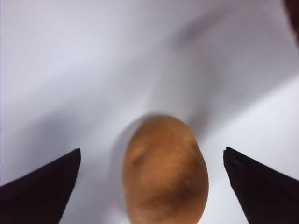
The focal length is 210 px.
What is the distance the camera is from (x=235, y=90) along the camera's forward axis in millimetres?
218

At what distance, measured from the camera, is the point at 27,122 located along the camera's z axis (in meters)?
0.192

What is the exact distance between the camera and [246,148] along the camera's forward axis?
208 mm

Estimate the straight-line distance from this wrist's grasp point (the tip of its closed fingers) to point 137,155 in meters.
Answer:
0.036

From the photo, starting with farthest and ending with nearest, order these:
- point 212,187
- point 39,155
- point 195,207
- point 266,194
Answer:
point 39,155 > point 195,207 > point 212,187 > point 266,194

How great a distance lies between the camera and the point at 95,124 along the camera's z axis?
197 mm

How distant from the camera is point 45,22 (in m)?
0.223

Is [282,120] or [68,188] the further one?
[282,120]

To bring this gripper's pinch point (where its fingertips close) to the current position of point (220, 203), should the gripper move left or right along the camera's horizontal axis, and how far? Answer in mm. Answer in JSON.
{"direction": "right", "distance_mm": 31}

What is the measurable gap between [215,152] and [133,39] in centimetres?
14.4

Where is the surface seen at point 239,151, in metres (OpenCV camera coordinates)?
(0.084, 0.038, 0.205)

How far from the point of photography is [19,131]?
0.623 ft

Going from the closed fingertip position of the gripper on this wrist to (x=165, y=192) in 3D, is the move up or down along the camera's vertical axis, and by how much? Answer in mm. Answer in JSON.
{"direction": "down", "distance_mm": 29}

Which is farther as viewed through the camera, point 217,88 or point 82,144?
point 217,88

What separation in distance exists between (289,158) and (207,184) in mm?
145

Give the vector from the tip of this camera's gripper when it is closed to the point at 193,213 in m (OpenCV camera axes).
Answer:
(0.029, 0.046, 0.019)

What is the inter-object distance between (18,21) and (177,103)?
0.185m

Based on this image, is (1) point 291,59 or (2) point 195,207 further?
(1) point 291,59

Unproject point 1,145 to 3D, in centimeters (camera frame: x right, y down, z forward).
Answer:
(-13.2, 2.9, 18.6)

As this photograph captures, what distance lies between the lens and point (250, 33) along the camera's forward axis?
23.1 centimetres

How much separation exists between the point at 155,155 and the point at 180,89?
0.276 ft

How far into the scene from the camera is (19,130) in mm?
190

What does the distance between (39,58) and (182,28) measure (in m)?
0.149

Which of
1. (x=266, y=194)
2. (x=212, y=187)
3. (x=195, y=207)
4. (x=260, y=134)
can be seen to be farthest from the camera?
(x=260, y=134)

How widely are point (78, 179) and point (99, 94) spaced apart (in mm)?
126

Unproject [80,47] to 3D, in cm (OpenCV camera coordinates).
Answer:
(-7.5, -6.7, 21.9)

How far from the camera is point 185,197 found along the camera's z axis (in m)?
0.149
